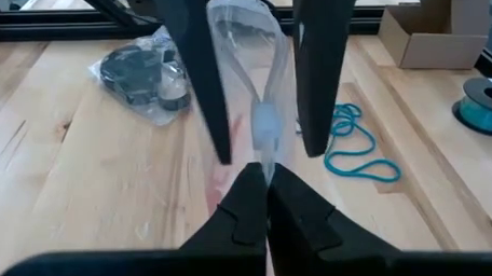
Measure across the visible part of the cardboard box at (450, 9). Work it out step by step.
Actual size ≈ 13.4 cm
Edges: (389, 6), (489, 12)
Apparent size = √((489 - 389)² + (12 - 6)²) = 100 px
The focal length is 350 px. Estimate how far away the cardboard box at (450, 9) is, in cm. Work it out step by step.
Distance = focal length · actual size / apparent size = 350 · 13.4 / 100 = 46.9 cm
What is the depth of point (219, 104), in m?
0.102
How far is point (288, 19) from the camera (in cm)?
57.0
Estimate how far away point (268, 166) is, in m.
0.102
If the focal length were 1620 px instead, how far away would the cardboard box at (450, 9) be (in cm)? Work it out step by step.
Distance = focal length · actual size / apparent size = 1620 · 13.4 / 100 = 217.1 cm
